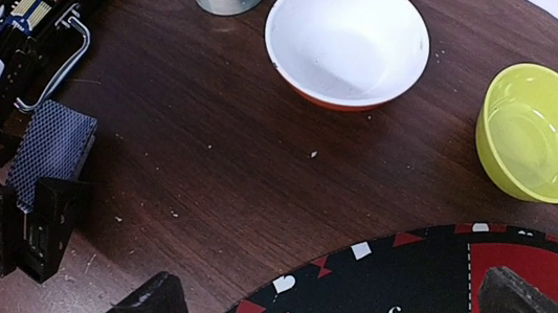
Vertical misalignment, gripper frame, to the black case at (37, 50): how much and which way?
Up by 3.2 cm

The green bowl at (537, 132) on the left side of the tool? Answer yes or no.
No

Left or right: where is the black case relative to the jaws?
Left

How far forward must the end effector still travel before its fingertips draw level with the black case?
19.6 cm

The green bowl — how far ahead of the fingertips along the approach axis?
17.6 cm

